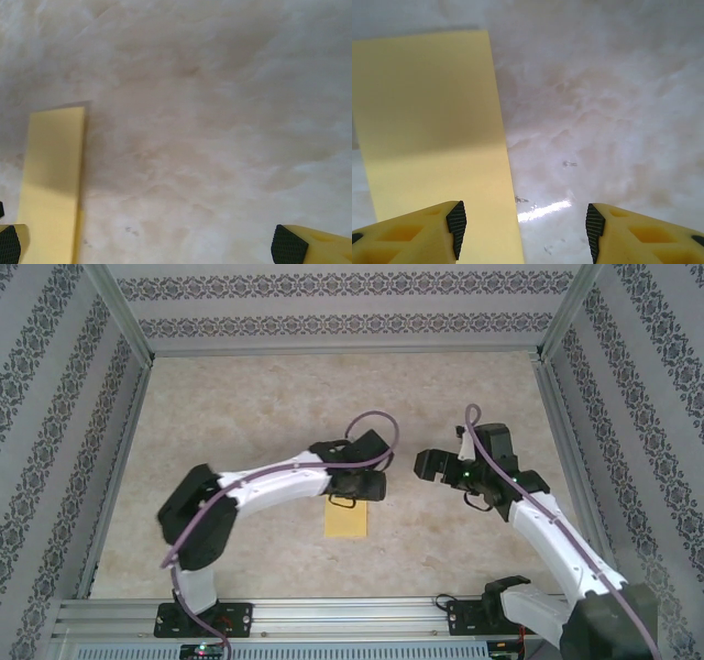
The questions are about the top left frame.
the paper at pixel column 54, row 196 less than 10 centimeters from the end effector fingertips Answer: no
